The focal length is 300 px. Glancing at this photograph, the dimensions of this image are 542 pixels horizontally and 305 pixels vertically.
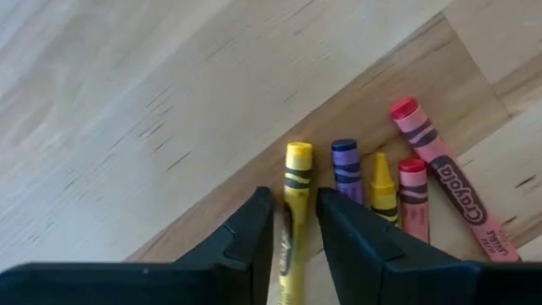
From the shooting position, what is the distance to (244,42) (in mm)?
87

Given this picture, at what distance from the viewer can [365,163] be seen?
0.094 m

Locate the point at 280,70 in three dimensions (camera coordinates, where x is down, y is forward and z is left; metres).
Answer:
(-0.024, 0.088, -0.003)

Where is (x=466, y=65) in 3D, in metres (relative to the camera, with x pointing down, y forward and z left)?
(-0.025, 0.084, -0.055)

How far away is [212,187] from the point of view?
100mm

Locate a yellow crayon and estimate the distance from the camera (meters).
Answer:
(297, 203), 0.095 meters

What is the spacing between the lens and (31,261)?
0.377 feet

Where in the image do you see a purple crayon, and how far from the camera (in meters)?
(346, 166), 0.088 meters

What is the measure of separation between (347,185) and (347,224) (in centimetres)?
1.5

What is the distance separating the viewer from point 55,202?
0.105 metres

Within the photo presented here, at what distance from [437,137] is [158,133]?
8.4cm

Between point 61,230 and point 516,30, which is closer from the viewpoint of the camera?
point 516,30

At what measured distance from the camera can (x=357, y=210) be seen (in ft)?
0.278

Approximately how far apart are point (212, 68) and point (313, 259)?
0.071 m

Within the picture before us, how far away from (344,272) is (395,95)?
5.2cm

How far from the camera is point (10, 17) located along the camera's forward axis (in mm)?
88

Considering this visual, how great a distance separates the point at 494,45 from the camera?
8.3 centimetres
